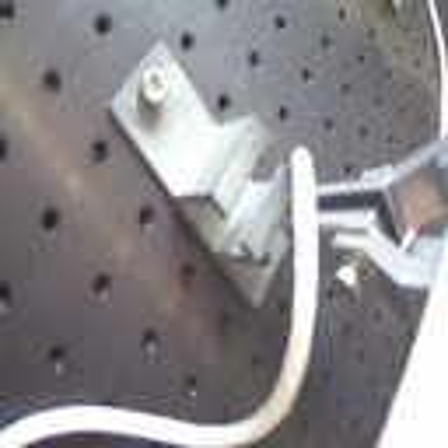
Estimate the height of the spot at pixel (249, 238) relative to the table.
about 2.7 cm
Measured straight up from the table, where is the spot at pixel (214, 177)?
about 2.4 cm
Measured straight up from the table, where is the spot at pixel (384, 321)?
about 0.0 cm
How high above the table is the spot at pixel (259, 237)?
about 2.8 cm
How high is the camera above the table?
about 12.1 cm
